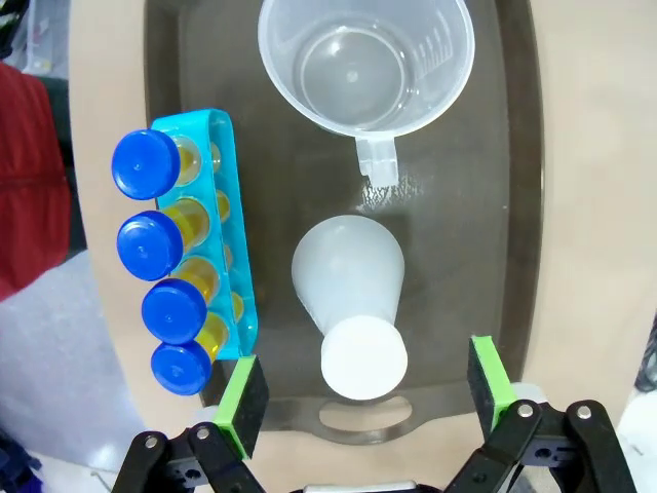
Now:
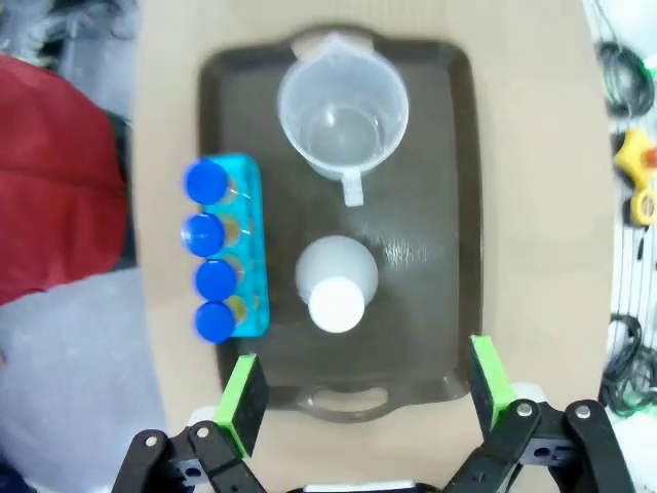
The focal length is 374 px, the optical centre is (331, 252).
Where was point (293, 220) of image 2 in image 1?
[284, 192]
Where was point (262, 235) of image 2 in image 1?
[241, 216]
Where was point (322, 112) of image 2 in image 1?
[323, 39]
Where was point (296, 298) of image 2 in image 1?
[293, 297]
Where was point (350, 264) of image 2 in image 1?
[375, 270]
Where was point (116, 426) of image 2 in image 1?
[110, 391]
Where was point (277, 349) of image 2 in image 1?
[272, 358]
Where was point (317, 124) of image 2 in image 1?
[316, 55]
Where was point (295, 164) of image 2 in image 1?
[284, 113]
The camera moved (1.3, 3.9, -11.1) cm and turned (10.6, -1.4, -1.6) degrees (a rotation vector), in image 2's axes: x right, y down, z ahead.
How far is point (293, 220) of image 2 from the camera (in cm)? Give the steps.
Same point in image 1: (284, 192)
Lens distortion: small
With the camera's turn undone = (284, 192) rotated by (-10.6, 1.4, 1.6) degrees = (295, 261)
Shift in y = 261 − 220 = 41 px
Pixels from centre = 261 − 252 = 9 px
Depth = (focal length × move down − pixels from centre × move ahead) ÷ shift = (374 × 3.9 − 9 × (-11.1)) ÷ 41 = (1458.6 − (-99.9)) ÷ 41 = 1558.5 ÷ 41 = 38.0 cm
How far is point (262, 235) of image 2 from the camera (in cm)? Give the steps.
Same point in image 1: (241, 216)
Lens distortion: small
With the camera's turn undone = (241, 216) rotated by (-10.6, 1.4, 1.6) degrees = (251, 283)
Shift in y = 283 − 235 = 48 px
Pixels from centre = 283 − 252 = 31 px
Depth = (focal length × move down − pixels from centre × move ahead) ÷ shift = (374 × 3.9 − 31 × (-11.1)) ÷ 48 = (1458.6 − (-344.1)) ÷ 48 = 1802.7 ÷ 48 = 37.6 cm
